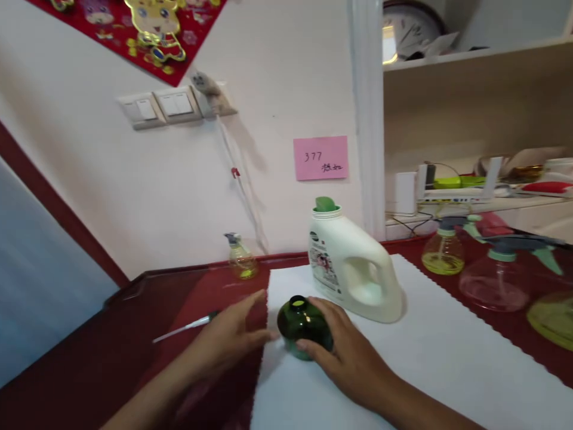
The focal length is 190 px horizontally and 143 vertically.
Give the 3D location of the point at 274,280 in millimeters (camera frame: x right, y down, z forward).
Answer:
(-32, 231, 501)

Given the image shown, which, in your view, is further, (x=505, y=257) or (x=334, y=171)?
(x=334, y=171)

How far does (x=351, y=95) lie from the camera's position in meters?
0.436

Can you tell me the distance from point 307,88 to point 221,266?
679 millimetres

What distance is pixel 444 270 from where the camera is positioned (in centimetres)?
45.3

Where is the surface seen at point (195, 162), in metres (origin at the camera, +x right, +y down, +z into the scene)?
(-0.240, -0.181, 0.495)

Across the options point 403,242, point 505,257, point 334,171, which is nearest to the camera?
point 505,257

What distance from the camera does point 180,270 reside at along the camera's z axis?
0.632 meters

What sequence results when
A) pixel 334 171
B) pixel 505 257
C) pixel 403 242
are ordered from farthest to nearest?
pixel 403 242, pixel 334 171, pixel 505 257

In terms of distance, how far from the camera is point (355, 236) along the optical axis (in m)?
0.308

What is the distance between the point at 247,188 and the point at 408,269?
0.502 m

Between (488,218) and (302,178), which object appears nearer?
(302,178)

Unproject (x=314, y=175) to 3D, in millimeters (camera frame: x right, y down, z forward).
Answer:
(78, -143, 513)

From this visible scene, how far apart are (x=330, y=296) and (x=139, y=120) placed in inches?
26.93

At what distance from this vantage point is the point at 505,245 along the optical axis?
30.6 cm

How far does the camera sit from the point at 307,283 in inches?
18.51

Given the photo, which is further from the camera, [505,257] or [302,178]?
[302,178]

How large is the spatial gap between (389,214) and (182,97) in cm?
70.8

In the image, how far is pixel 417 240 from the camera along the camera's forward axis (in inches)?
22.72

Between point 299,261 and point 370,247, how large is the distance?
34.6cm

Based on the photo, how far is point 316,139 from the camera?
18.67 inches

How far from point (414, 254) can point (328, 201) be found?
41.6 cm

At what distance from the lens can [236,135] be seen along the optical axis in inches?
18.23
